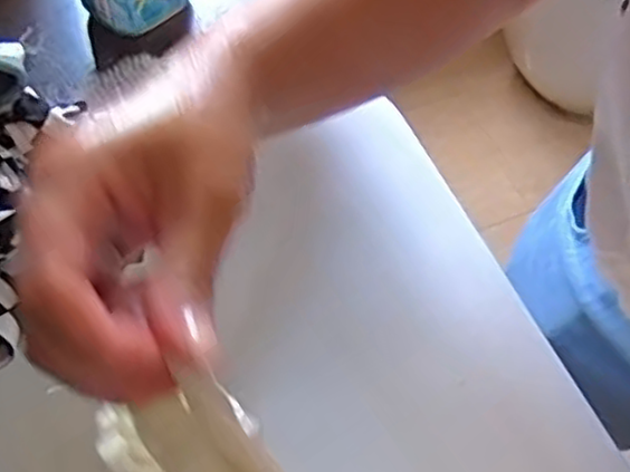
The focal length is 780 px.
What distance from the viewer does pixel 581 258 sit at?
0.473 meters

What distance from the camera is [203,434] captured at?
0.282m

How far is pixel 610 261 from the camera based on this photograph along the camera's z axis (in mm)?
319

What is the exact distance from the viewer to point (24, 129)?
420 millimetres

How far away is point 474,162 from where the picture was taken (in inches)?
55.12

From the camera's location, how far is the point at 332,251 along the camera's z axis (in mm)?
451

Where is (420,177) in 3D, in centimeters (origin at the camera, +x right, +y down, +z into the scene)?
(6.2, -3.5, 45.9)

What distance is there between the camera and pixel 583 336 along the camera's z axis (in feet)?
1.565

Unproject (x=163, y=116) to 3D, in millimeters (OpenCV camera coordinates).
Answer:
(-48, -38, 243)

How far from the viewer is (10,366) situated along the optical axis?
40.4 cm

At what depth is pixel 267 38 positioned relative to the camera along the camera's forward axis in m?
0.282
